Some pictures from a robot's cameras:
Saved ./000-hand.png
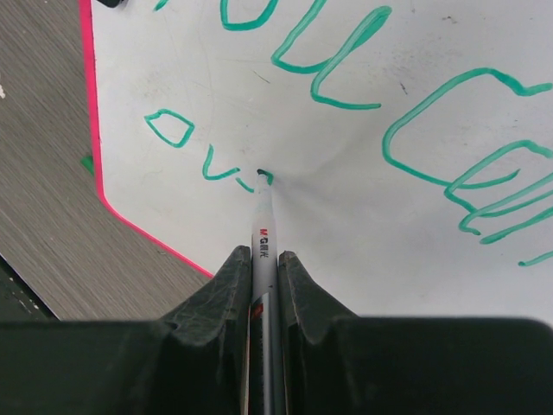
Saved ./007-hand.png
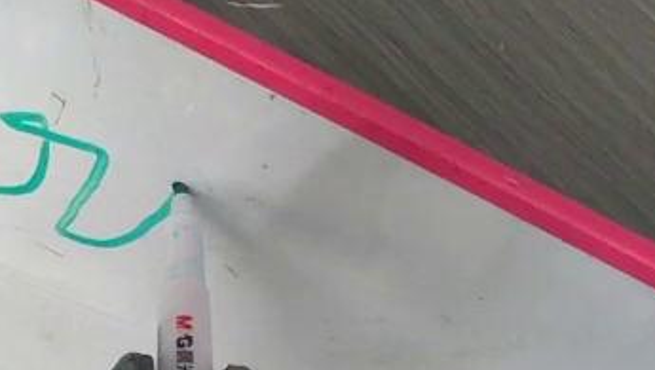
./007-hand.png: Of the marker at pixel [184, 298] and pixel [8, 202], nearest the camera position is the marker at pixel [184, 298].
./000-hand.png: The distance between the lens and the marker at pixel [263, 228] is 15.1 centimeters.
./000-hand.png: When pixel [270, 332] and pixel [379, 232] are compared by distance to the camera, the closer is pixel [270, 332].
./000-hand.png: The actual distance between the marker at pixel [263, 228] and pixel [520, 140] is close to 9.5 centimeters.
